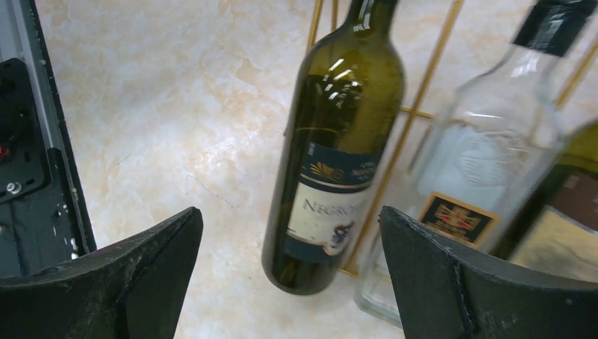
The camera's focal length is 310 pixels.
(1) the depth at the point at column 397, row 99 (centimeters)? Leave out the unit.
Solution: 19.0
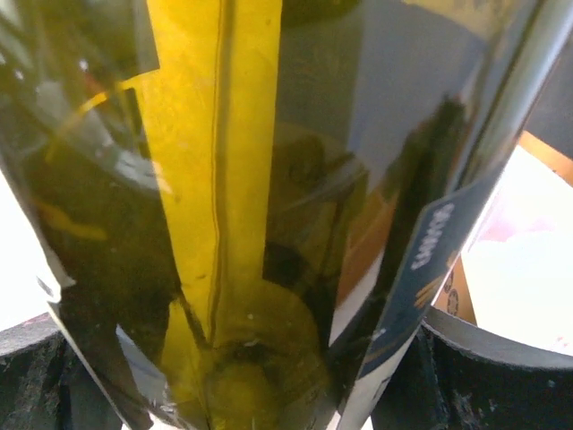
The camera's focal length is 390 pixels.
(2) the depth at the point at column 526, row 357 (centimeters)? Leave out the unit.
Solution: 6.7
